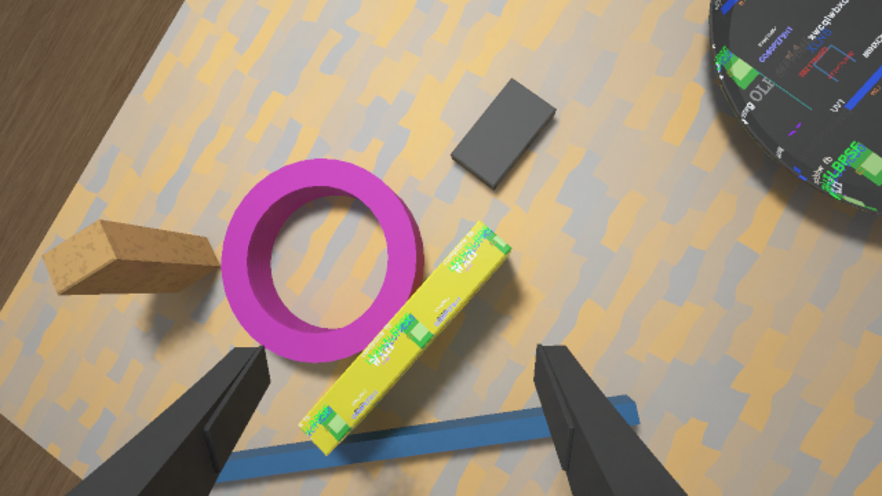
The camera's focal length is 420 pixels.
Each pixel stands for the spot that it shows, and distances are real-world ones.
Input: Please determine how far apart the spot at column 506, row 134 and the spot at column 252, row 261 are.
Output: ~152 mm.
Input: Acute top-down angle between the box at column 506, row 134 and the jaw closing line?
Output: ~51°.
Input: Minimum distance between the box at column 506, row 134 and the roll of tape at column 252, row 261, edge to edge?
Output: ~36 mm.
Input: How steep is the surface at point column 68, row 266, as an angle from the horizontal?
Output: ~0°.
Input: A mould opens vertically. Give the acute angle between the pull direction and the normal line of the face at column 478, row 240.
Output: ~0°.
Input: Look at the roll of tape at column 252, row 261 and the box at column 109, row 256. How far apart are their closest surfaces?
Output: ~16 mm.
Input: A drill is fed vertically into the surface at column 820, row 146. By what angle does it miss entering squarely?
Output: ~0°.
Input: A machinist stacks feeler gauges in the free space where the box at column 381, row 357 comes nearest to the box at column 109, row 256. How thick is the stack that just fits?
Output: ~103 mm.
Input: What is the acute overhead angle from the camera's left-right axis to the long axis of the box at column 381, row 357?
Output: ~48°.
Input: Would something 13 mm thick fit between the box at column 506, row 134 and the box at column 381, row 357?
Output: Yes.
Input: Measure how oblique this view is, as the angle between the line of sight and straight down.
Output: ~9°.
